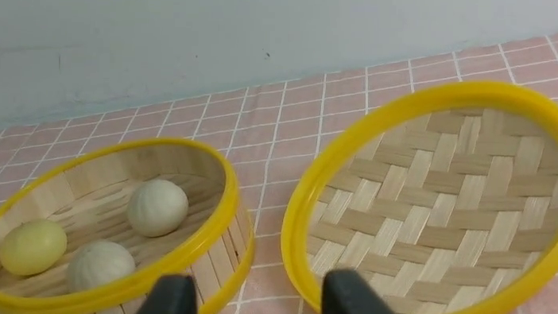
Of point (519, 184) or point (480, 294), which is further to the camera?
point (519, 184)

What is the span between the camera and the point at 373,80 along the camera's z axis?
0.823 metres

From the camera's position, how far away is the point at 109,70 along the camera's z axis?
0.889 m

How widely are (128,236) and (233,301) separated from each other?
0.398 ft

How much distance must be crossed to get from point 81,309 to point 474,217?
0.284 m

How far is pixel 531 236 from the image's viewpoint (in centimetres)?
48.8

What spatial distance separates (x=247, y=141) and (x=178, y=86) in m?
0.168

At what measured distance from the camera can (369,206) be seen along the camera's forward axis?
0.576 meters

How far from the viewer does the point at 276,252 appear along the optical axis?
1.945 ft

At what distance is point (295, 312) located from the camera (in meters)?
0.527

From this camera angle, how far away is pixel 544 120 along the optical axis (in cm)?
53.1

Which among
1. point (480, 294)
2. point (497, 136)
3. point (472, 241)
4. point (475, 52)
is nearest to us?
point (480, 294)

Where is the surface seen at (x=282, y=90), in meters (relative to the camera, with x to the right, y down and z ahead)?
(0.004, -0.080, 0.862)

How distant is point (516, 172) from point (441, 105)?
0.091 m

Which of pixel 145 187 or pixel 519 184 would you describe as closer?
pixel 519 184

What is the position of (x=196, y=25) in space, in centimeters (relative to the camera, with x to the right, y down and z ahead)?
(-9.8, -15.6, 84.9)

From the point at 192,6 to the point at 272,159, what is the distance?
23.1 centimetres

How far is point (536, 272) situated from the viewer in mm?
454

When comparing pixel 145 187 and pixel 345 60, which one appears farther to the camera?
pixel 345 60

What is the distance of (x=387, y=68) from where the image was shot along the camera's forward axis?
0.838m

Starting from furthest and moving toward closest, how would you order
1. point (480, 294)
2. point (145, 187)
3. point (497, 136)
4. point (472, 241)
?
1. point (145, 187)
2. point (497, 136)
3. point (472, 241)
4. point (480, 294)

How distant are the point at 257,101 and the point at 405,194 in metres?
0.323

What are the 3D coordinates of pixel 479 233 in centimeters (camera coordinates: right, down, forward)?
(13.8, 5.3, 51.4)
